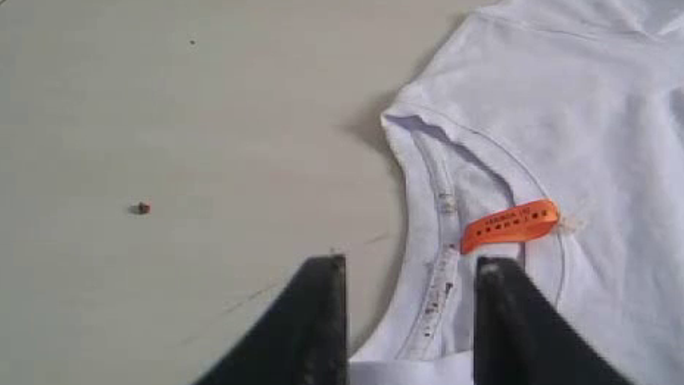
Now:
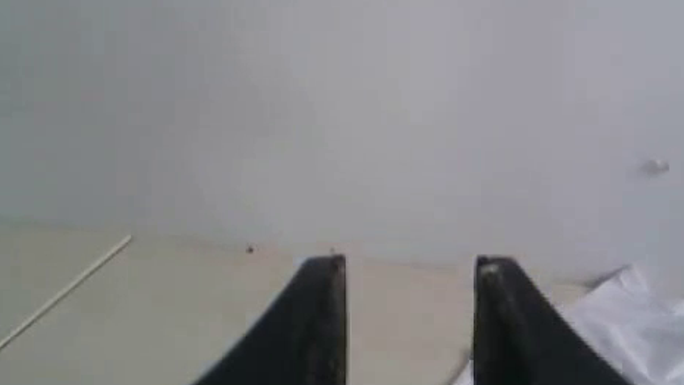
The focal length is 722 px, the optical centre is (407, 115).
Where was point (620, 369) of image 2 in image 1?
[613, 27]
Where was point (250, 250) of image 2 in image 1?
out of view
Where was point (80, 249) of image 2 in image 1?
out of view
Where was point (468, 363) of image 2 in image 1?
[458, 28]
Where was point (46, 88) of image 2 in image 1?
out of view
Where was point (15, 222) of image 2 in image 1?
out of view
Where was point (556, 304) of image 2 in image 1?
out of view
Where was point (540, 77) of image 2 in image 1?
out of view
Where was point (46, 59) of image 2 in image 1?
out of view
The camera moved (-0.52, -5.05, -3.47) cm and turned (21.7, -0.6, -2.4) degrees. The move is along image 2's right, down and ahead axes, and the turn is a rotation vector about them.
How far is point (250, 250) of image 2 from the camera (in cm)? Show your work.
In image 1: out of view, so can't triangulate
Estimated depth: about 74.0 cm
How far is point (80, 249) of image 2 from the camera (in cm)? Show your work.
In image 1: out of view, so can't triangulate
Estimated depth: about 72.4 cm
